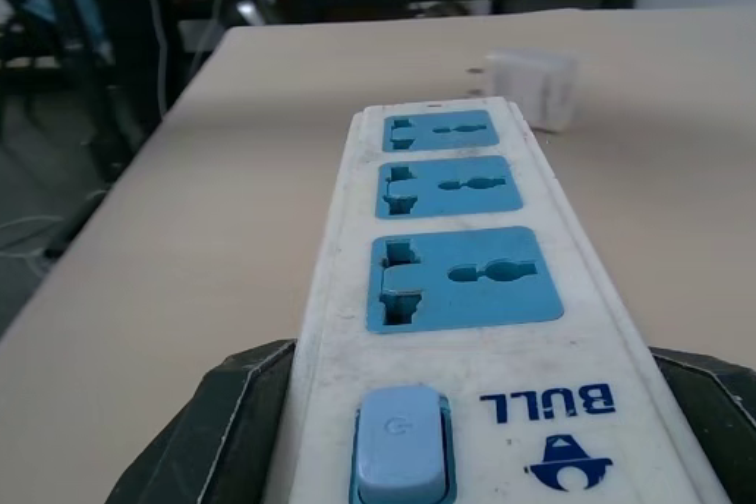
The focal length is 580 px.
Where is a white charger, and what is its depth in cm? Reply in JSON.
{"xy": [534, 82], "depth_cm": 30.8}
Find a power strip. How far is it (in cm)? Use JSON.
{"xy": [466, 271], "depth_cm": 10.8}
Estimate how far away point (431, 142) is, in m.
0.158
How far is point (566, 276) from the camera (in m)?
0.102
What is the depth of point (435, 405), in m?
0.073
